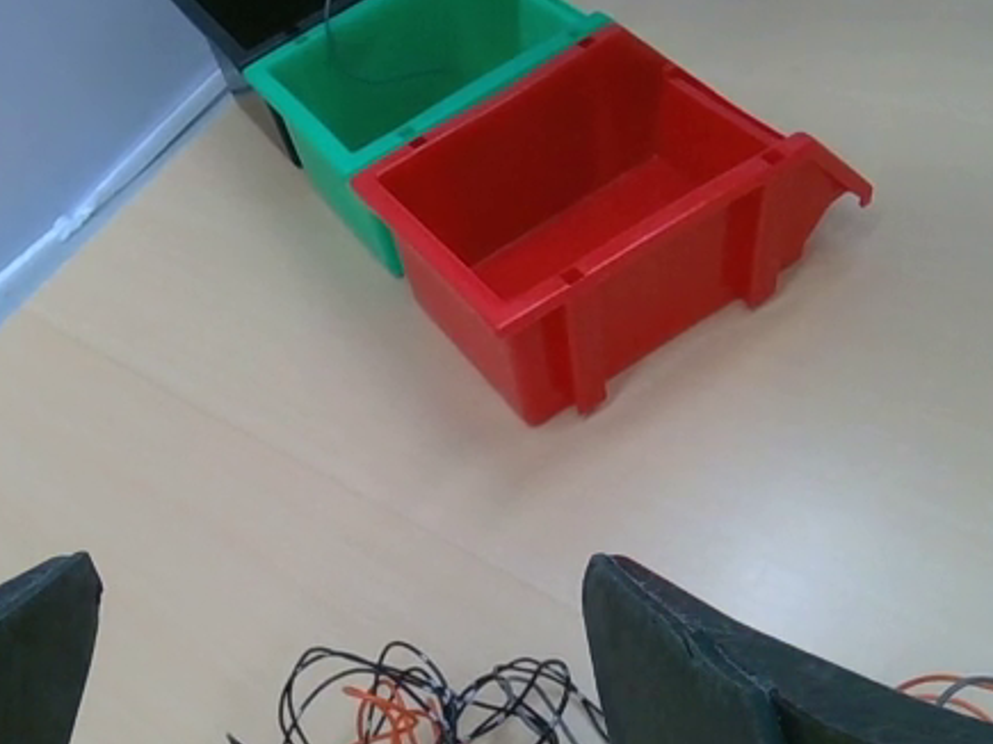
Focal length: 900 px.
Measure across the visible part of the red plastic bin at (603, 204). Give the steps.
True size ≈ 13.3 cm
Edges: (534, 70), (695, 323)
Apparent size = √((695 − 534)² + (323 − 70)²) = 300 px
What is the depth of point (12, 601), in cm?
11.7
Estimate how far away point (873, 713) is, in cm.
8.0
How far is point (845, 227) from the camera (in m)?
0.400
